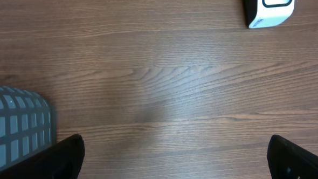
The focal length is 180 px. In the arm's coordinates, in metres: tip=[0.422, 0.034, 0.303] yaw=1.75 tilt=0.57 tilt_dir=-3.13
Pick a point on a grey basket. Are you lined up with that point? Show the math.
Grey basket: at (22, 126)
Spot straight below the gripper: (157, 111)
Error right in the image: about -0.209 m
Error up in the image: about -0.017 m
Image right, in the arm's axes = (cos(yaw), sin(yaw)) = (cos(1.75), sin(1.75)) = (-0.178, 0.984)
Image up, in the arm's axes = (-sin(yaw), cos(yaw)) = (-0.984, -0.178)
Move = error right * image right + error up * image up = -0.209 * (-0.178, 0.984) + (-0.017) * (-0.984, -0.178) = (0.054, -0.203) m
Goal = tip + move = (0.422, 0.034) + (0.054, -0.203) = (0.476, -0.169) m
Distance to move = sqrt(0.054^2 + (-0.203)^2) = 0.210 m
Lined up (within 0.02 m)? 0.210 >= 0.02, so no
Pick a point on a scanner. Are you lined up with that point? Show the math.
Scanner: at (269, 4)
Spot straight below the gripper: (157, 111)
Error right in the image: about 0.235 m
Error up in the image: about 0.234 m
Image right, in the arm's axes = (cos(yaw), sin(yaw)) = (cos(1.75), sin(1.75)) = (-0.178, 0.984)
Image up, in the arm's axes = (-sin(yaw), cos(yaw)) = (-0.984, -0.178)
Move = error right * image right + error up * image up = 0.235 * (-0.178, 0.984) + 0.234 * (-0.984, -0.178) = (-0.272, 0.190) m
Goal = tip + move = (0.422, 0.034) + (-0.272, 0.190) = (0.150, 0.224) m
Distance to move = sqrt((-0.272)^2 + 0.190^2) = 0.332 m
Lined up (within 0.02 m)? 0.332 >= 0.02, so no
